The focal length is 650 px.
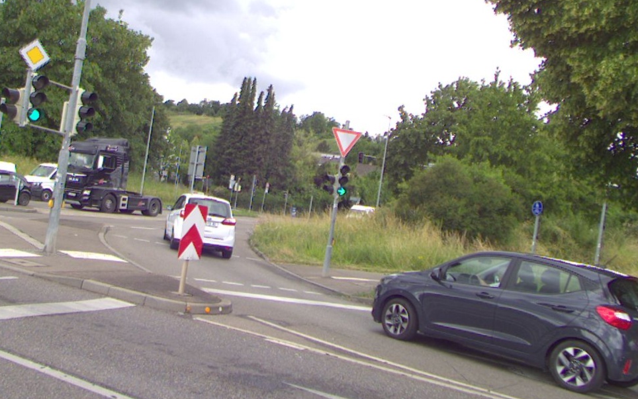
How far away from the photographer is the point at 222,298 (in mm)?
9504

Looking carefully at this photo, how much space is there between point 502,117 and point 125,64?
3653 cm

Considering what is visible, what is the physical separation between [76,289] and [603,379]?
21.6 feet

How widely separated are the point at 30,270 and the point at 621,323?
797cm

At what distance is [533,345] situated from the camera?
832cm

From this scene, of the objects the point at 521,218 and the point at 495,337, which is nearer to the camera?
the point at 495,337

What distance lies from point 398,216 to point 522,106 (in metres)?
12.5

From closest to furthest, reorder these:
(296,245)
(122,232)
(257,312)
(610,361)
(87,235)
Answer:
(610,361)
(257,312)
(87,235)
(122,232)
(296,245)

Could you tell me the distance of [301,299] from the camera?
492 inches

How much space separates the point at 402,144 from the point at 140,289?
37.5 meters

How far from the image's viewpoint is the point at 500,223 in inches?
1070

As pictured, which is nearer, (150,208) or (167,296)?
(167,296)

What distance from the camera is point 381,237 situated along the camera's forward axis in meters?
25.9

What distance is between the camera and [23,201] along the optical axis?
28.3 meters

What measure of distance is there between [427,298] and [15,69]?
5140 centimetres

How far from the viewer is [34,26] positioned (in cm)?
5332

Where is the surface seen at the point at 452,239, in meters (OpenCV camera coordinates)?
(5.16, 1.53, 26.81)

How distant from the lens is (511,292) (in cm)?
862

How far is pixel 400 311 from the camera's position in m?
9.59

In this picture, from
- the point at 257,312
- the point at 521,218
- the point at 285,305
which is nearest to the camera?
the point at 257,312

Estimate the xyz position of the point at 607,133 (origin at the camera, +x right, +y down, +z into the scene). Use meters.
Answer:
(5.00, -1.11, 12.25)

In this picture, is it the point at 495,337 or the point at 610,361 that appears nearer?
the point at 610,361

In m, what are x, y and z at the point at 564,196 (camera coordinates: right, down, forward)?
(11.60, -0.14, 33.09)
